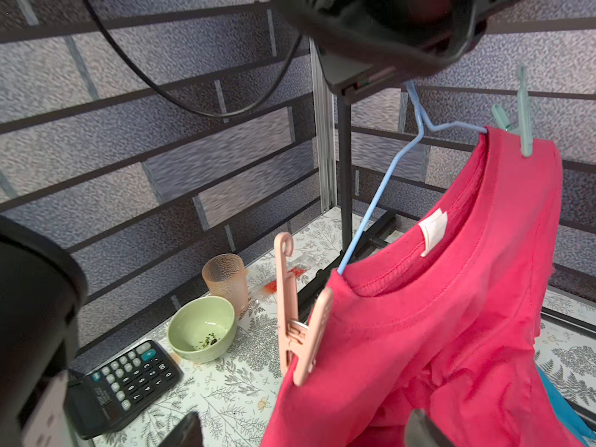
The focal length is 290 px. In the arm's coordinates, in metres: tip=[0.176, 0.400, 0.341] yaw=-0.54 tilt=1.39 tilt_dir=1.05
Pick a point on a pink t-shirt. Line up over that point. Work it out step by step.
Pink t-shirt: pixel (444, 315)
Where the gripper would land: below the picture
Gap right in the picture ≈ 0.104 m
Gap up in the picture ≈ 0.117 m
Picture right, in the arm's axes = (cos(yaw), sin(yaw)) = (cos(-0.54), sin(-0.54)) = (0.858, -0.514)
Picture up, in the arm's axes = (-sin(yaw), cos(yaw)) = (0.514, 0.858)
Move = gap right * picture right + gap up * picture up = 0.104 * (0.858, -0.514) + 0.117 * (0.514, 0.858) = (0.149, 0.047) m
Goal = tip + move = (0.176, 0.400) + (0.149, 0.047) = (0.325, 0.447) m
Length of the move = sqrt(0.149^2 + 0.047^2) = 0.156 m
Lined up before the move (within 0.02 m)? 0.156 >= 0.02, so no
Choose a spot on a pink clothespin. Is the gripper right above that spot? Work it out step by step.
Pink clothespin: pixel (313, 334)
Where the gripper would land: below the picture
Gap right in the picture ≈ 0.002 m
Gap up in the picture ≈ 0.067 m
Picture right, in the arm's axes = (cos(yaw), sin(yaw)) = (cos(-0.54), sin(-0.54)) = (0.858, -0.514)
Picture up, in the arm's axes = (-sin(yaw), cos(yaw)) = (0.514, 0.858)
Move = gap right * picture right + gap up * picture up = 0.002 * (0.858, -0.514) + 0.067 * (0.514, 0.858) = (0.036, 0.056) m
Goal = tip + move = (0.176, 0.400) + (0.036, 0.056) = (0.212, 0.456) m
Length of the move = sqrt(0.036^2 + 0.056^2) = 0.067 m
Lined up (within 0.02 m)? 0.067 >= 0.02, so no
